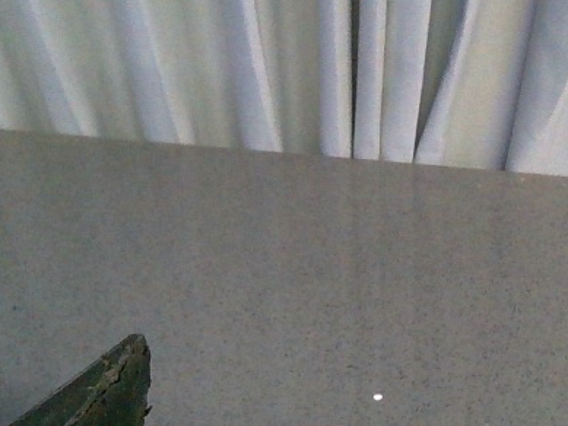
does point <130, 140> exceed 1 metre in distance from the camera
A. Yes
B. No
B.
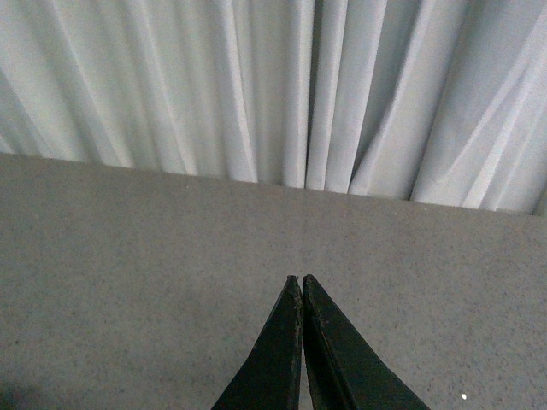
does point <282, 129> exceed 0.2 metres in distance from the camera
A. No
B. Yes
B.
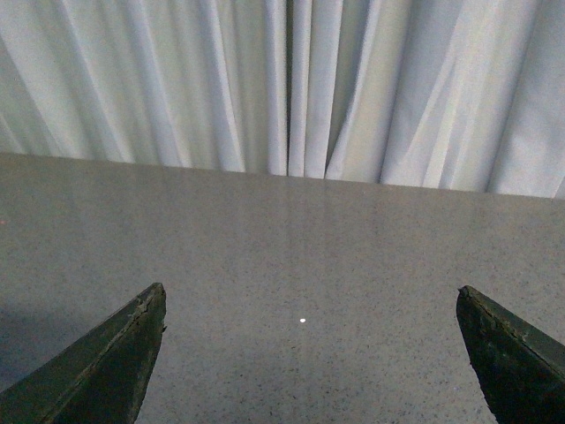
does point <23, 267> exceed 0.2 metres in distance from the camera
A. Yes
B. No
A.
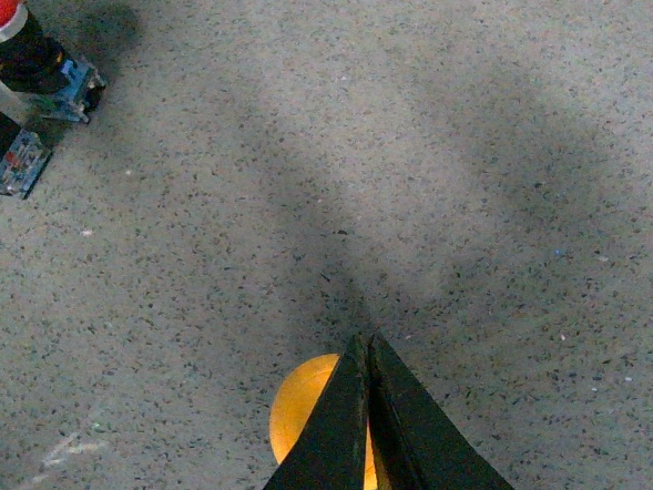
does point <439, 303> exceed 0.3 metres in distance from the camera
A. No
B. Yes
A.
